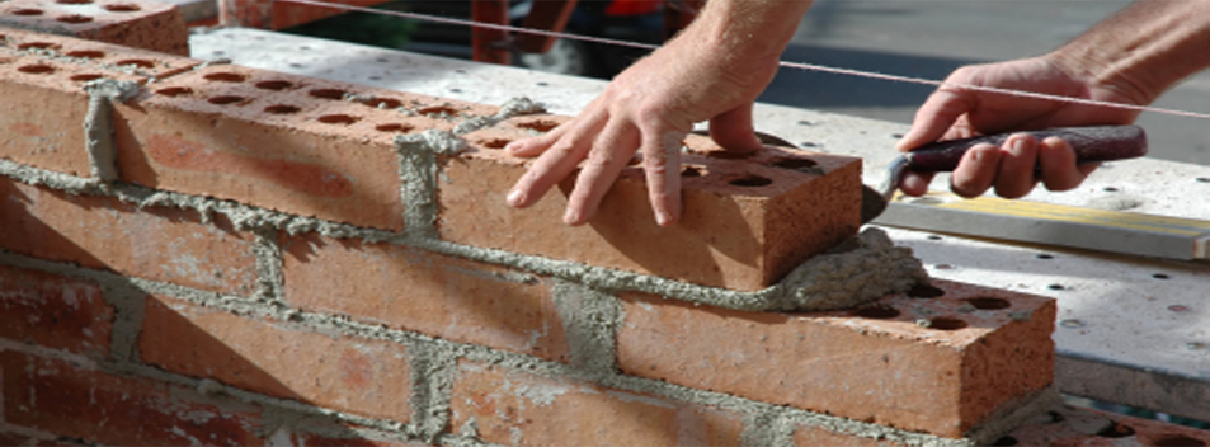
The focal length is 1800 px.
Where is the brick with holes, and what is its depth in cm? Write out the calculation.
Location: (857, 353)
Endpoints: (617, 349), (1051, 361)
Size in pixels = √((1051 − 617)² + (361 − 349)²) = 434 px
Actual size ≈ 22.1 cm
Depth = focal length × actual size / size in pixels = 1800 × 22.1 / 434 = 91.7 cm
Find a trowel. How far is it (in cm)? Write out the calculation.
Location: (955, 149)
Endpoints: (761, 141), (1145, 137)
Size in pixels = √((1145 − 761)² + (141 − 137)²) = 384 px
Actual size ≈ 22.7 cm
Depth = focal length × actual size / size in pixels = 1800 × 22.7 / 384 = 106.4 cm
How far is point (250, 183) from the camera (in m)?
1.026
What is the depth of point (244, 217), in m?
1.030
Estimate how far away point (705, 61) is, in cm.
94.1
